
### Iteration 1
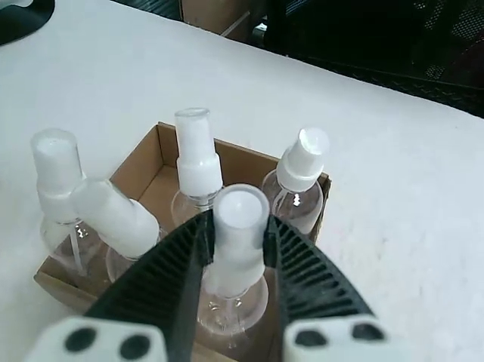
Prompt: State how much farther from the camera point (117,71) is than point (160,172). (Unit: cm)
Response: 12.0

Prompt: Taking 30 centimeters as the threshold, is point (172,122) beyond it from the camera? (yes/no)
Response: Yes.


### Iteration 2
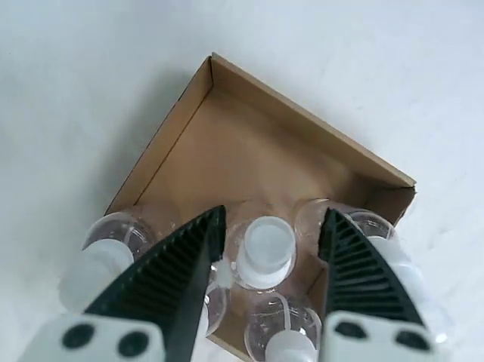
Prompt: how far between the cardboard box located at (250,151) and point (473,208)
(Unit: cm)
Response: 20.2

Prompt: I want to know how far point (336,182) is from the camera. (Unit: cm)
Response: 28.7

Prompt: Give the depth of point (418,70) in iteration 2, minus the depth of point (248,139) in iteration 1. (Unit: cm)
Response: -9.7

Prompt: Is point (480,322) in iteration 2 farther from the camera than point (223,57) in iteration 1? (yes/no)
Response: No.

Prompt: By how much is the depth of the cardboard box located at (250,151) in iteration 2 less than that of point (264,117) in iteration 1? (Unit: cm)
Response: 14.4

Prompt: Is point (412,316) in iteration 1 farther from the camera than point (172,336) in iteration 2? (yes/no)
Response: Yes.

